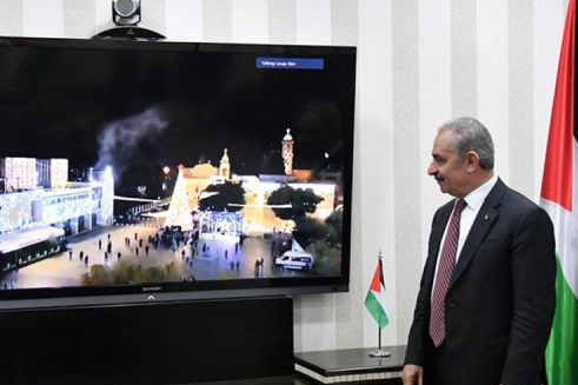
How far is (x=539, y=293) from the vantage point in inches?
111

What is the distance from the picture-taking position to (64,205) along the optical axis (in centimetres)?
335

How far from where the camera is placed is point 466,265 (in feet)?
9.71

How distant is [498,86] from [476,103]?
0.15m

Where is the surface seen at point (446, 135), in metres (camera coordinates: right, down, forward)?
(0.56, -0.20, 3.06)

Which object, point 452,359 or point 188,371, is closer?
point 452,359

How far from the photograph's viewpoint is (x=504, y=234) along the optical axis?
2905mm

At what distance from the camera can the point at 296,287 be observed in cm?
369

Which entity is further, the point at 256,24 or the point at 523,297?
the point at 256,24

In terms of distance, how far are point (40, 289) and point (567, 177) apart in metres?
2.12

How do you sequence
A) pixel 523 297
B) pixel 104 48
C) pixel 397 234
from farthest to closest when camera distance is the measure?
pixel 397 234, pixel 104 48, pixel 523 297

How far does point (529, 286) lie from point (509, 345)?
0.21 metres

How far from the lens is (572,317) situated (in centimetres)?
340

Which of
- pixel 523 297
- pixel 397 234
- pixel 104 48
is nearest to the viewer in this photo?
pixel 523 297

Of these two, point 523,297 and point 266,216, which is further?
point 266,216

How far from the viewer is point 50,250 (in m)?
3.34

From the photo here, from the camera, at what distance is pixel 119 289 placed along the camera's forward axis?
3421mm

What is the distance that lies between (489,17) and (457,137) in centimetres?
135

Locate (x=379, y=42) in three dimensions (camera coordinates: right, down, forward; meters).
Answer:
(0.41, -0.68, 3.97)

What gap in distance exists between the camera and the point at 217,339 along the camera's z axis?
354 centimetres

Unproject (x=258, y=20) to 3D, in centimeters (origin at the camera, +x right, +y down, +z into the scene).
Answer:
(-13, -75, 378)

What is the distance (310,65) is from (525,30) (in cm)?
123

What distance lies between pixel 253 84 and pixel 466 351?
1.40 m
